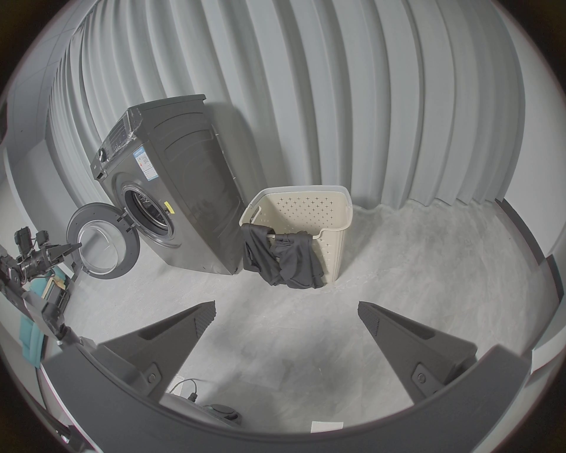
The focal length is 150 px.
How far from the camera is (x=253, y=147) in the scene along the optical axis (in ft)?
2.48

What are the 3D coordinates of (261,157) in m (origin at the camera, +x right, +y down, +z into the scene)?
(-0.115, -0.369, 0.781)

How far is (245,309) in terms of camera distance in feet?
2.11

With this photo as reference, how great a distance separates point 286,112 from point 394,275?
93.8cm

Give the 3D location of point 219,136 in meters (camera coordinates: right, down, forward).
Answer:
(-0.339, -0.480, 0.715)

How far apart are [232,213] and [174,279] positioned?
61.6 centimetres

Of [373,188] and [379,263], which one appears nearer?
[379,263]

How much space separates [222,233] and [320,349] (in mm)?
649

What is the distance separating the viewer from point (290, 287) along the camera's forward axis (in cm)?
64.0

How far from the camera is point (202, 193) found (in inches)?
22.88

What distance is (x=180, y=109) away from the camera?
16.68 inches

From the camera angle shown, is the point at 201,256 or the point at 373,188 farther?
the point at 373,188

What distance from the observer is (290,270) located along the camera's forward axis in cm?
52.1

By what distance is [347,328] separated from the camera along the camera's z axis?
0.49 meters

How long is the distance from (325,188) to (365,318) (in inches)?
22.43

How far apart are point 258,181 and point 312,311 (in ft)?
2.54

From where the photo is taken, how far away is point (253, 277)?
764mm

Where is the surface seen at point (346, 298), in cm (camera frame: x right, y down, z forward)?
(27.0, 31.0, 58.4)

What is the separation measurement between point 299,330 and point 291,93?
40.41 inches

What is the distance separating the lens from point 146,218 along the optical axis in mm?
676

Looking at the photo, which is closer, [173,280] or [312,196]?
[312,196]
